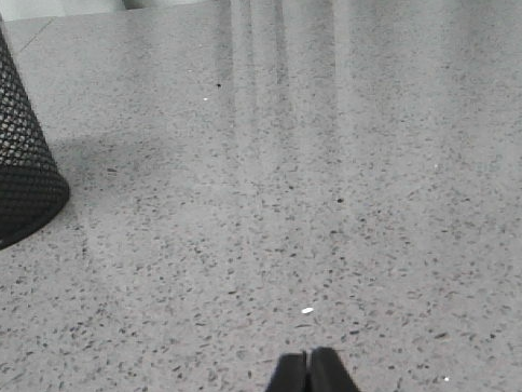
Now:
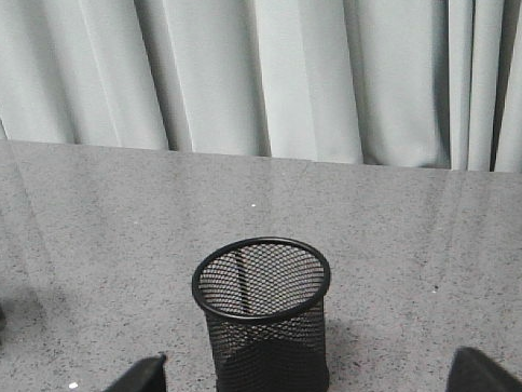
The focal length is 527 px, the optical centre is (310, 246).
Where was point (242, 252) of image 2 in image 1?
out of view
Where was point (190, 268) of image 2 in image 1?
out of view
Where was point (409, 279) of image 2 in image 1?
[184, 85]
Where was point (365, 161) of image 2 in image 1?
[129, 11]
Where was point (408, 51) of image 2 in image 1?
out of view
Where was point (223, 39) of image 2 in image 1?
out of view
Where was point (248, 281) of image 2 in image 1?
out of view
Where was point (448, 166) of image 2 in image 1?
[229, 3]
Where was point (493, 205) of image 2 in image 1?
[281, 15]
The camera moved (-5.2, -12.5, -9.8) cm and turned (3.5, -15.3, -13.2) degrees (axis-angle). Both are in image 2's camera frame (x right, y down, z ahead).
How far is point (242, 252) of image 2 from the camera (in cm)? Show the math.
Match in image 1: out of view, so can't triangulate
Depth by eye ≈ 37.2 cm
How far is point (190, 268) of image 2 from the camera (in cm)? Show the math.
Match in image 1: out of view, so can't triangulate
Depth by eye ≈ 51.4 cm
